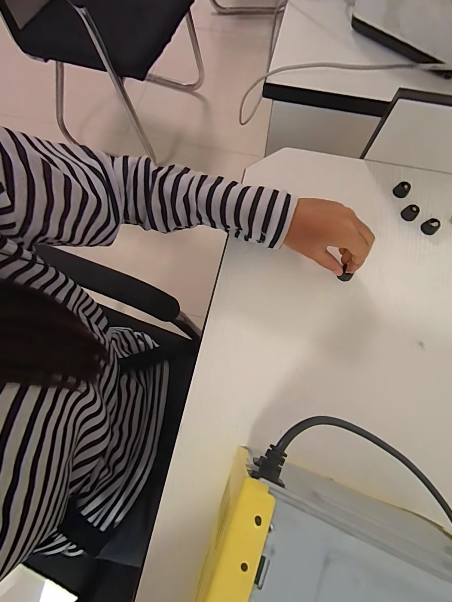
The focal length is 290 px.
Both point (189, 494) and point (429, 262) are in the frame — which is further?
point (429, 262)

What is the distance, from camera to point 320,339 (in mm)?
337

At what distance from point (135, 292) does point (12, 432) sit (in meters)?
0.278

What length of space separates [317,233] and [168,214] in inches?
6.30

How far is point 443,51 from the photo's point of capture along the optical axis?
0.431m

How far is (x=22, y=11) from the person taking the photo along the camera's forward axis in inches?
35.26

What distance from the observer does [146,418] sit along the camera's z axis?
0.465 metres

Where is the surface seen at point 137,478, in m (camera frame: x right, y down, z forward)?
(-0.133, 0.268, 0.444)

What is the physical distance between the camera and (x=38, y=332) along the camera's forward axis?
210mm

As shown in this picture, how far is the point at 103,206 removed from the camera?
0.959 ft

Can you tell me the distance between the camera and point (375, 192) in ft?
1.323

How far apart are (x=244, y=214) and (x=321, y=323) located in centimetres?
15.4

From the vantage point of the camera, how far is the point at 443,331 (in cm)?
33.6

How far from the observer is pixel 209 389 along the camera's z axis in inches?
12.41

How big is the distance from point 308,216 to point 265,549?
0.850ft

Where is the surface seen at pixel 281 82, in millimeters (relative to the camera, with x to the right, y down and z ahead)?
(87, -343, 461)

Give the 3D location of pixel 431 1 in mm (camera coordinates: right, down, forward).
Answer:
(290, -424, 415)

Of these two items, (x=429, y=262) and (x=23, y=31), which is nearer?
(x=429, y=262)

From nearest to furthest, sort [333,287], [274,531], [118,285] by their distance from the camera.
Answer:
[274,531] < [333,287] < [118,285]

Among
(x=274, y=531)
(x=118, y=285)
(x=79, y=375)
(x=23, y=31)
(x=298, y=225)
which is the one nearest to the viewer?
(x=274, y=531)

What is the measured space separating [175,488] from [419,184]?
1.551 ft

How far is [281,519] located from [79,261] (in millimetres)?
443

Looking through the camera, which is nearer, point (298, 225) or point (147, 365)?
point (298, 225)
